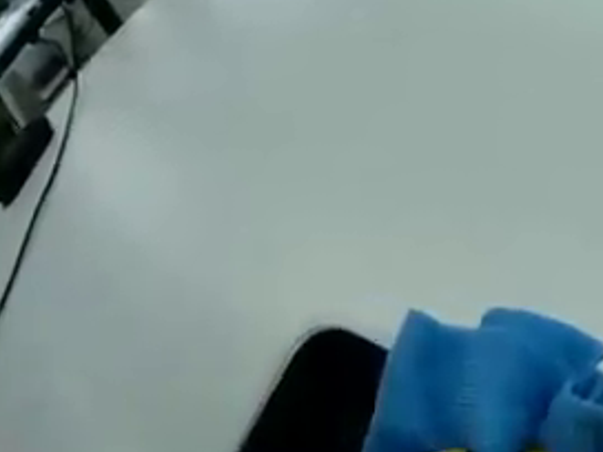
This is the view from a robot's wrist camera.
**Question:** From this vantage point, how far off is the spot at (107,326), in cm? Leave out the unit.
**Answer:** 24.1

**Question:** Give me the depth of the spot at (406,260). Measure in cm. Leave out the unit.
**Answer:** 17.0

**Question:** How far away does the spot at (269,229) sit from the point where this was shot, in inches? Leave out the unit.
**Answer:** 8.4

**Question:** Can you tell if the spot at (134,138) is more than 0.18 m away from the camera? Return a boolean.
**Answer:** true

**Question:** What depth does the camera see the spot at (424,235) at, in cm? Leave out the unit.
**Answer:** 17.2

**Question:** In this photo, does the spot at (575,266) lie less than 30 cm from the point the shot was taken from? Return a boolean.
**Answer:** true

